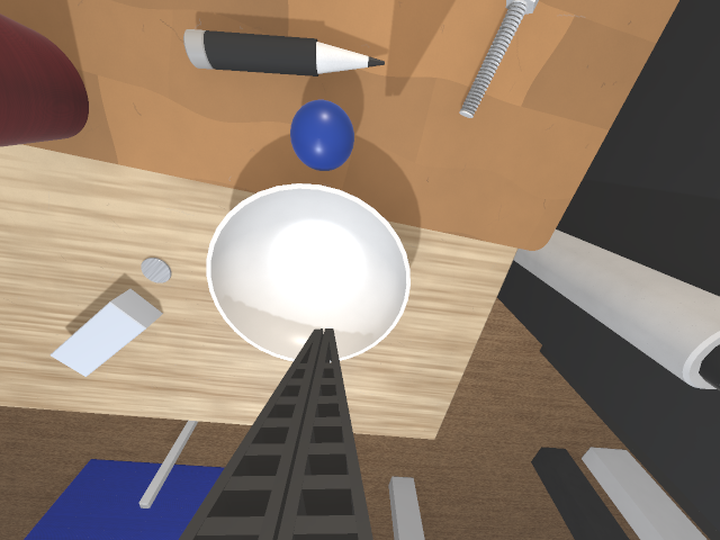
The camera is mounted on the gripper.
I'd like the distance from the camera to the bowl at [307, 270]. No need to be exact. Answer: 22 cm
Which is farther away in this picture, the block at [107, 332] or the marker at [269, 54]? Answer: The block
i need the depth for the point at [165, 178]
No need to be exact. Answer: 19 cm
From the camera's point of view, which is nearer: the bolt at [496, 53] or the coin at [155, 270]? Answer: The bolt
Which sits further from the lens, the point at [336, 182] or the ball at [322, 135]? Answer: The point at [336, 182]
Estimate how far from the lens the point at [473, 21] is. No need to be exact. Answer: 16 cm
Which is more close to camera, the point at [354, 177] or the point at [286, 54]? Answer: The point at [286, 54]
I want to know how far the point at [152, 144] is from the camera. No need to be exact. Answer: 18 cm
